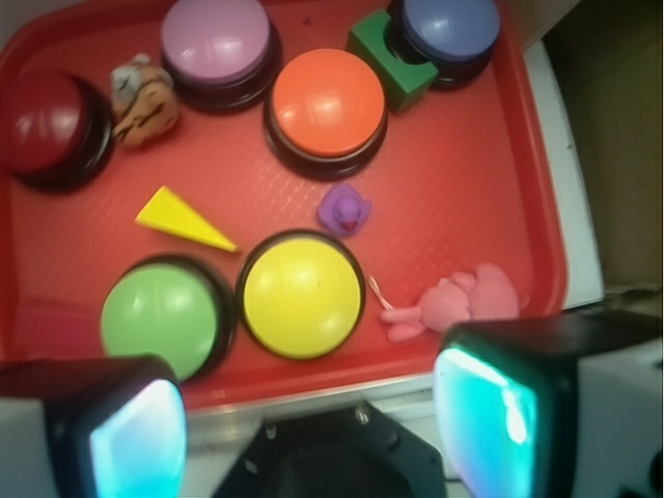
If the arm reached for the image centre instead of the red tray seen at <458, 182>, which way would it be off from the red tray seen at <458, 182>, left or right?

left

To push the light purple button seen at <215, 40> off the nearer of the photo's left and right edges, which side of it do I poke, left or right?

right

